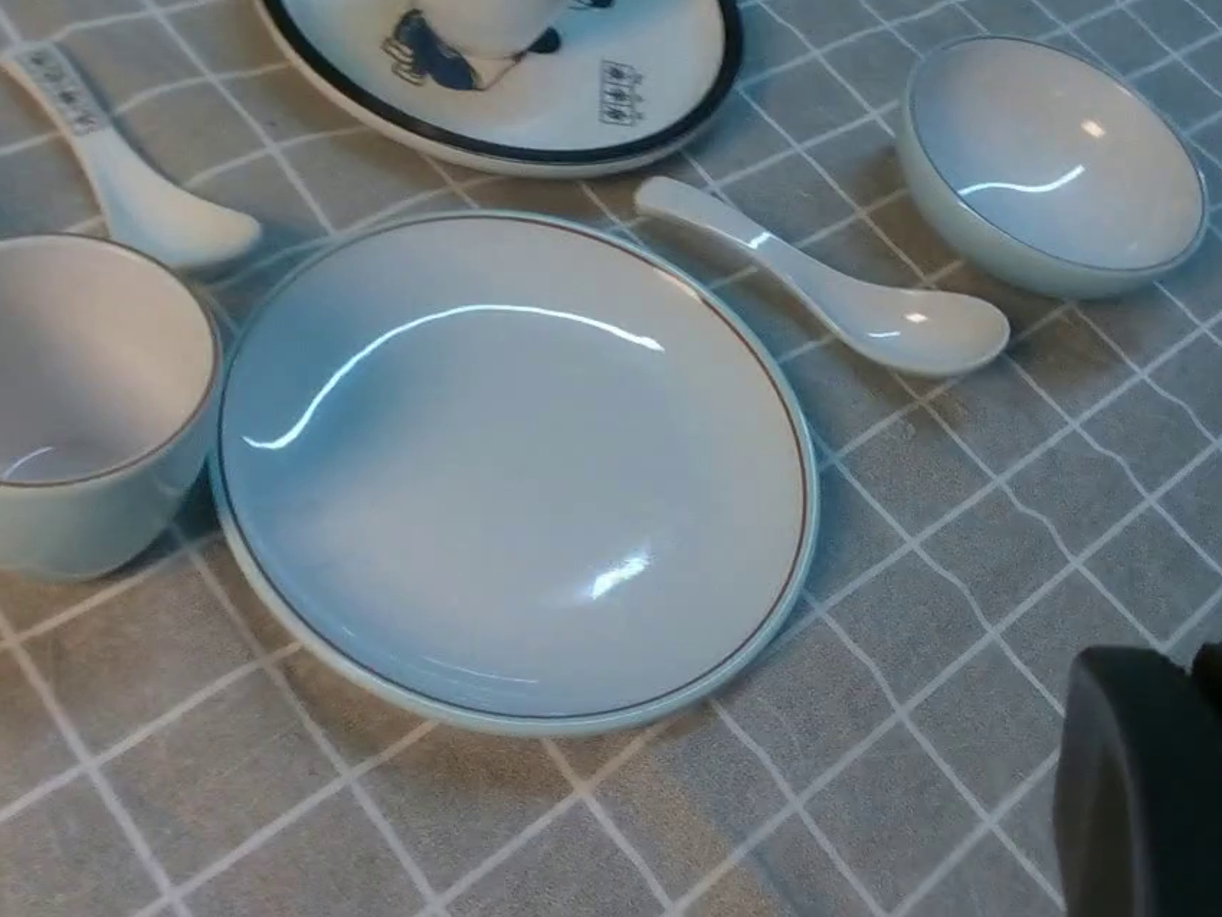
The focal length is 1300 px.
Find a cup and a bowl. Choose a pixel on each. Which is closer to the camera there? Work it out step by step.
Cup: at (41, 346), depth ≈ 33.1 cm
Bowl: at (1051, 173), depth ≈ 56.6 cm
Depths: 33.1 < 56.6
Answer: cup
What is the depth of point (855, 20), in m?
0.59
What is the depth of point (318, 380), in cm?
39.0
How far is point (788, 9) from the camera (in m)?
0.58
